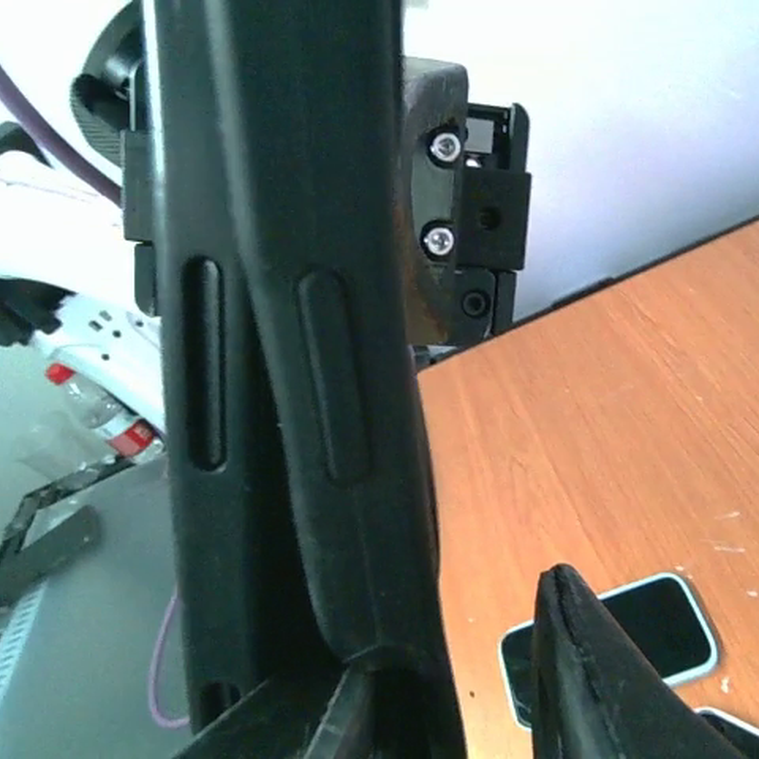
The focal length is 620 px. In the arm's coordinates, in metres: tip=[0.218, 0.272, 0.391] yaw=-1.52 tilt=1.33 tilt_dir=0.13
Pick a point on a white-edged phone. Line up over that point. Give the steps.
White-edged phone: pixel (655, 609)
Going straight down, the gripper lands at: (477, 587)
Offset right in the image ≈ 0.013 m
Offset up in the image ≈ 0.176 m, ignoring height (the point only appears below the landing spot because of the viewpoint)
Image right, in the arm's axes = (cos(yaw), sin(yaw)) = (cos(-1.52), sin(-1.52)) = (0.051, -0.999)
Image up, in the arm's axes = (-sin(yaw), cos(yaw)) = (0.999, 0.051)
Move = offset right × image right + offset up × image up = 0.013 × (0.051, -0.999) + 0.176 × (0.999, 0.051) = (0.176, -0.004) m
New position = tip + move = (0.218, 0.272) + (0.176, -0.004) = (0.394, 0.268) m
Length of the move = √(0.176² + (-0.004)²) = 0.176 m
Lined up to begin with (within 0.02 m)? 0.176 ≥ 0.02, so no
